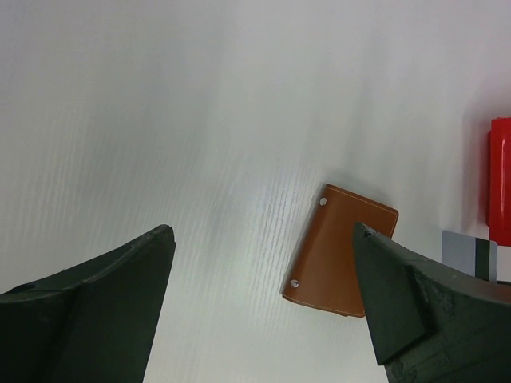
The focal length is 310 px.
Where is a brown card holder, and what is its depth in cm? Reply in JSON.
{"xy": [322, 282], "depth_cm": 26.5}
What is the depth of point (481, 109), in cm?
31.1
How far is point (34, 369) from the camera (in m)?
0.06
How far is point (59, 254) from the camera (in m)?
0.22
